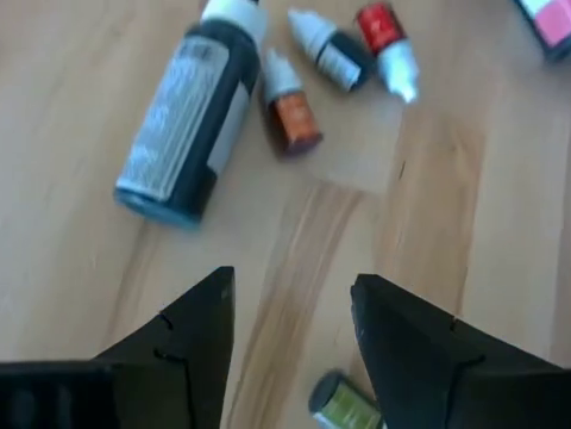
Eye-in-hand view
If the dark bottle at (x=189, y=131) were picked up and set down at the small orange-brown bottle at (x=297, y=136), it would have traveled across the image to the right.
For the white cap at (x=252, y=22) versus the small orange-brown bottle at (x=297, y=136) in the camera frame, the vertical direction is up.
The way the white cap at (x=252, y=22) must go, vertically in the frame, to land at the dark bottle at (x=189, y=131) is down.
